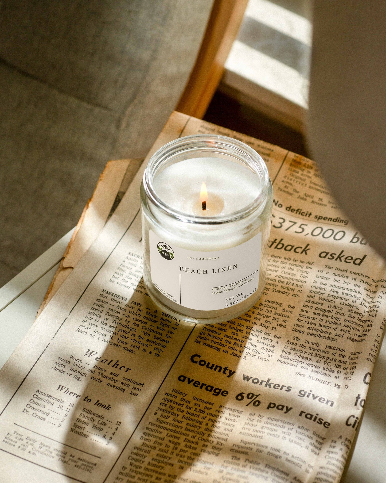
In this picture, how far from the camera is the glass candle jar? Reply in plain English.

It's 13.7 inches away.

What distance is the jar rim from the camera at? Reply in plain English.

16.1 inches from the camera.

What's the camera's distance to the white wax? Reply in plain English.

I'd estimate 15.2 inches.

